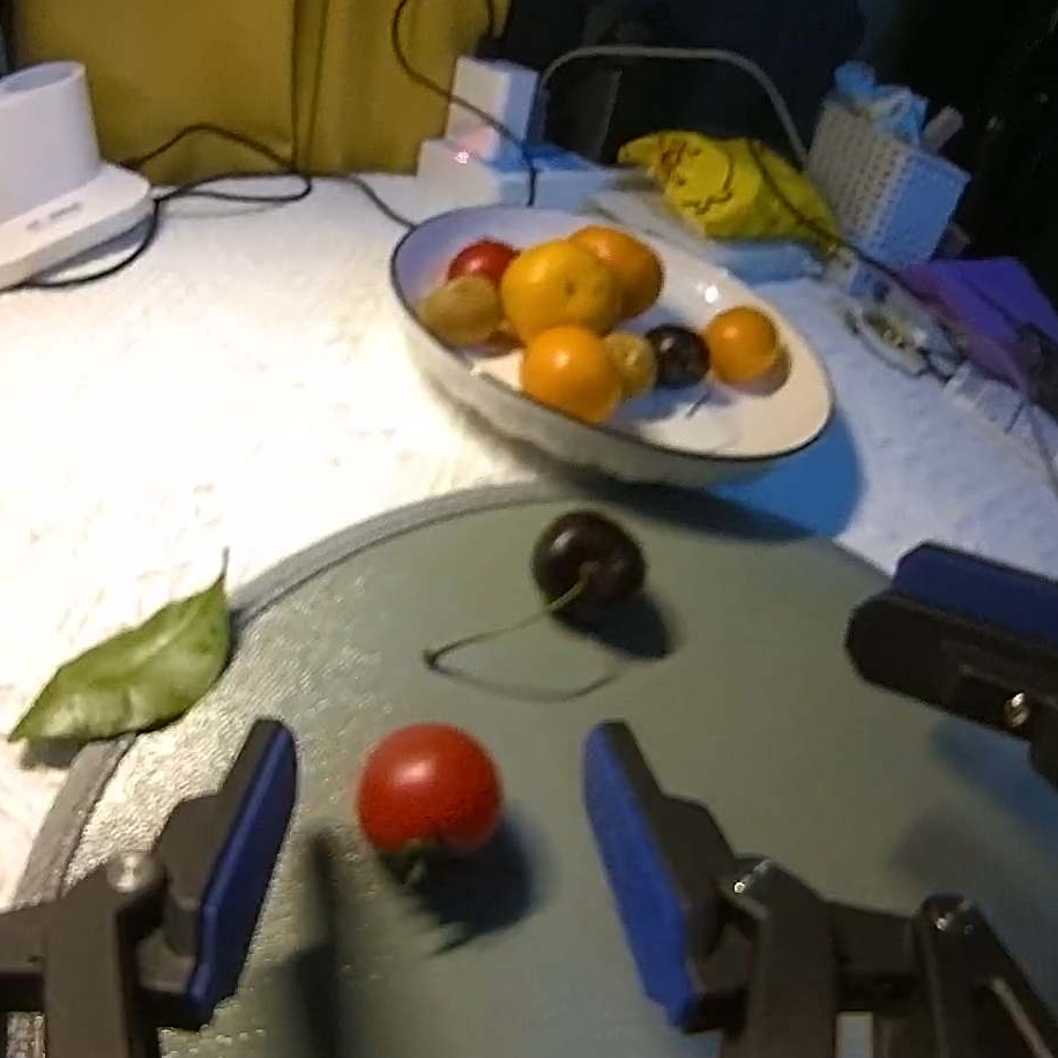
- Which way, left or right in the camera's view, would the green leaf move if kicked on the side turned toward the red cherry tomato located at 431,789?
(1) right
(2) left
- (2) left
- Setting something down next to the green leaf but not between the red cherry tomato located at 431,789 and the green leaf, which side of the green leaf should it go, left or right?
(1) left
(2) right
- (1) left
